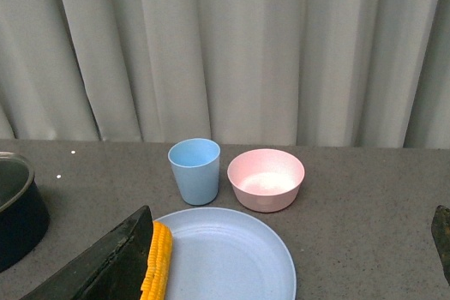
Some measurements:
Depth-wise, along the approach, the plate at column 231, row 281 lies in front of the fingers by 191 millimetres.
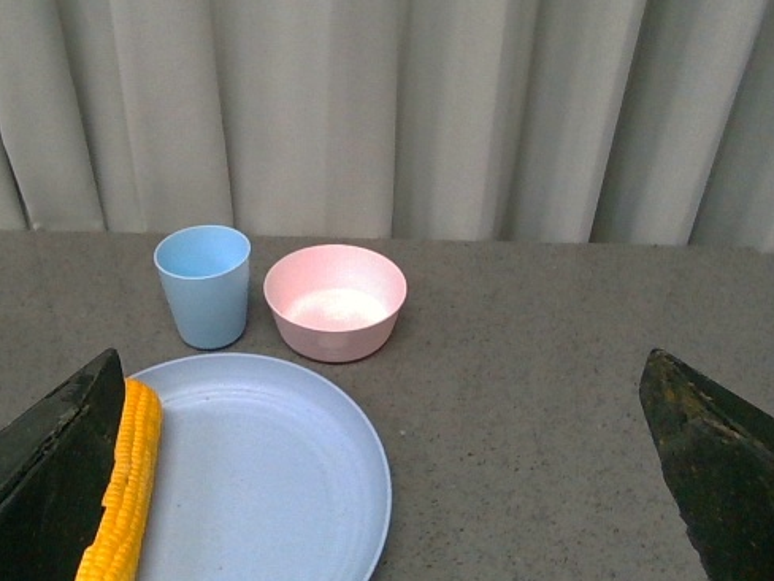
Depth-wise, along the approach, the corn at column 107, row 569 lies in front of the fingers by 113 millimetres.
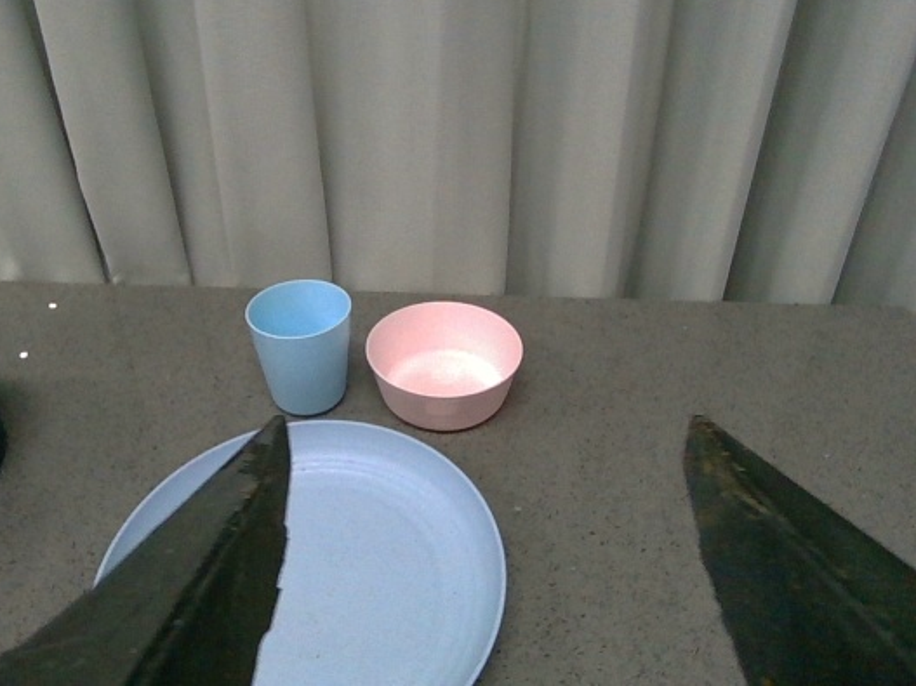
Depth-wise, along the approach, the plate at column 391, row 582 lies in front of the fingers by 182 millimetres.
